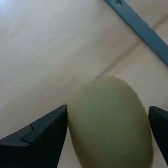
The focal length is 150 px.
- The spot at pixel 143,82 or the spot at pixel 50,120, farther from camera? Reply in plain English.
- the spot at pixel 143,82
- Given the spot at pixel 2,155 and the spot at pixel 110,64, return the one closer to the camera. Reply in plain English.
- It's the spot at pixel 2,155.
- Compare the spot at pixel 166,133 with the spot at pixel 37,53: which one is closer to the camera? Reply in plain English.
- The spot at pixel 166,133, by the look of it.
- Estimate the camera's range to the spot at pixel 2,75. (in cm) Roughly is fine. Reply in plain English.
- It's about 13 centimetres away.
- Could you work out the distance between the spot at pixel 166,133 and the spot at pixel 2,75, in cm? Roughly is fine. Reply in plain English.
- That's roughly 13 centimetres.
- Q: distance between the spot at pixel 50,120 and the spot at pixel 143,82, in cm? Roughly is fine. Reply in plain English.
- Around 9 centimetres, point to point.
